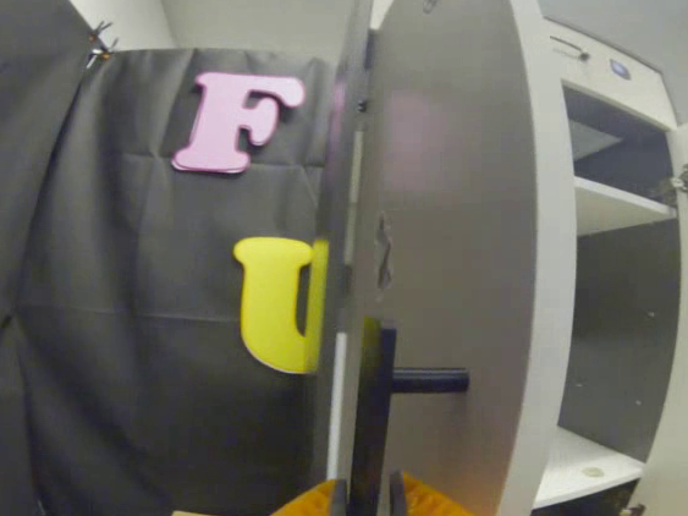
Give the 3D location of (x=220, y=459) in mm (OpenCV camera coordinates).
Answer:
(-244, 433, 634)

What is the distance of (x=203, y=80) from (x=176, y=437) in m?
0.798

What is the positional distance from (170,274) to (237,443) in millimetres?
379

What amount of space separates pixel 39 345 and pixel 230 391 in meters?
0.425

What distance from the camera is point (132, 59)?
0.695 metres

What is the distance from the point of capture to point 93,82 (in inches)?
26.49

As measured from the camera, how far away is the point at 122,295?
25.28 inches

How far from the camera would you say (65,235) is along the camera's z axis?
2.072 ft

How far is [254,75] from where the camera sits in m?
0.718

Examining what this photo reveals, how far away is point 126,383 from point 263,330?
0.998ft

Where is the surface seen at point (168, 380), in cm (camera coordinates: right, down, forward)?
(-32.8, 25.0, 63.7)

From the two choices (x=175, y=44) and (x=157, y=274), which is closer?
(x=157, y=274)

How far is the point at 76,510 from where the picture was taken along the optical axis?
0.559m

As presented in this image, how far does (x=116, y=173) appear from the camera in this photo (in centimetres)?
66.2

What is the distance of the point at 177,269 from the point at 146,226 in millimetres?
112

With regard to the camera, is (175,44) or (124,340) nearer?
(124,340)

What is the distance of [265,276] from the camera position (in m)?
0.647

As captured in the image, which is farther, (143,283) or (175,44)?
(175,44)

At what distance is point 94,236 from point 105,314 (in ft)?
0.559

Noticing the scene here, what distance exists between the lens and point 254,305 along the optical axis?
640mm

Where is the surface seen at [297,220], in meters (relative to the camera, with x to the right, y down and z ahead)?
(-0.086, -0.078, 0.713)
